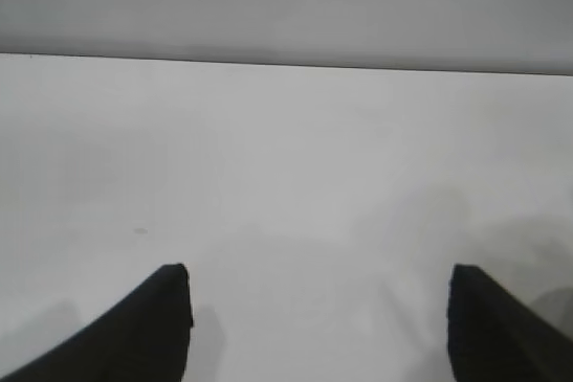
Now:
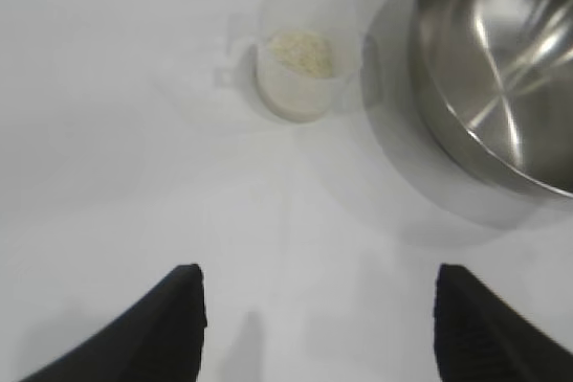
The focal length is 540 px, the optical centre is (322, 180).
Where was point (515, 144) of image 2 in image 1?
out of view
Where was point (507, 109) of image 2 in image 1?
out of view
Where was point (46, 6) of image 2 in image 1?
out of view
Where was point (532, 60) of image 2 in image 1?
out of view
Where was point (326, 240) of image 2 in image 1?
out of view
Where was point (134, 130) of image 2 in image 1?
out of view
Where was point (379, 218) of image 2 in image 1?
out of view
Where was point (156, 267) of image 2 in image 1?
out of view
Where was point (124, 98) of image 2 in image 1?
out of view
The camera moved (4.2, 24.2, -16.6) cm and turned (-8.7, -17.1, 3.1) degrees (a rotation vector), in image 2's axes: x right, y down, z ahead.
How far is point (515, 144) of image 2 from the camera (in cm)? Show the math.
In image 1: out of view, so can't triangulate
Depth by eye ≈ 40.1 cm
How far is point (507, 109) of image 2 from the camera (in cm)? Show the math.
In image 1: out of view, so can't triangulate
Depth by eye ≈ 41.0 cm
